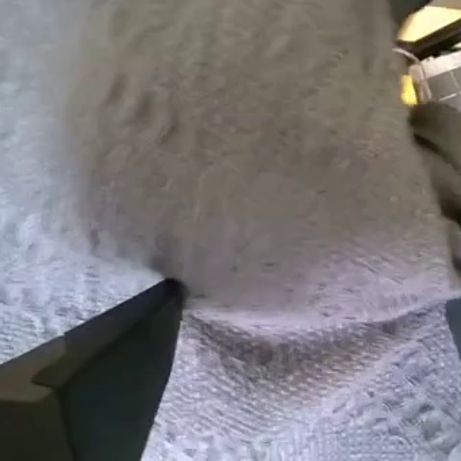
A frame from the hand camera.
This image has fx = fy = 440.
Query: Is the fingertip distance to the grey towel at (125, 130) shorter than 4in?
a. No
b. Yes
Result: b
